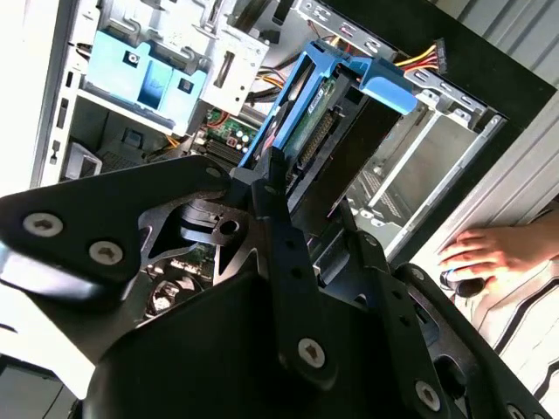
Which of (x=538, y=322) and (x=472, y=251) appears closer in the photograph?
(x=472, y=251)

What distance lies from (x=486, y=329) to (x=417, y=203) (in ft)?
1.806

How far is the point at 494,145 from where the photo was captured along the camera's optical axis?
29.0 centimetres

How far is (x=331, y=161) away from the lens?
134 mm

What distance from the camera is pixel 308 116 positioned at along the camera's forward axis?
0.501 feet

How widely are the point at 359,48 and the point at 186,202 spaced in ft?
0.697

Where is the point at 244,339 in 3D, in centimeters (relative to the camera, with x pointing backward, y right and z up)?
(-7.0, -0.7, -2.7)

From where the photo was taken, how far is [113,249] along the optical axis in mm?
70

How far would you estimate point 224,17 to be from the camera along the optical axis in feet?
0.816

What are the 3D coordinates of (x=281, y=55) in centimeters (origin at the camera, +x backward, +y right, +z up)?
(-40.7, 0.4, 18.1)

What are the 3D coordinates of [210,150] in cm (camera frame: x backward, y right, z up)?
(-44.2, -8.7, 7.3)

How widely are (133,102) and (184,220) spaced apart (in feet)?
0.686

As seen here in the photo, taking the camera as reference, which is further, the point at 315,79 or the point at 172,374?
the point at 315,79

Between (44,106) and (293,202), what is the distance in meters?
0.240

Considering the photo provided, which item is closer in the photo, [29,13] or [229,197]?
[229,197]

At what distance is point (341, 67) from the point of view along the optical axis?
5.58 inches

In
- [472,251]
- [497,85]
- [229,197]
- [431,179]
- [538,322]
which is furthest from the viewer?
[538,322]

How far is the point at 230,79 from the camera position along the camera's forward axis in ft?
0.884

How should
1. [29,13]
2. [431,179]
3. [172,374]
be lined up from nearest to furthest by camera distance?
[172,374] → [431,179] → [29,13]

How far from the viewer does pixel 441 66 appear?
0.800ft

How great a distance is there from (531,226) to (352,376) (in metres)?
0.595

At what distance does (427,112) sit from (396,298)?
390mm

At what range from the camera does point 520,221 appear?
53.6cm
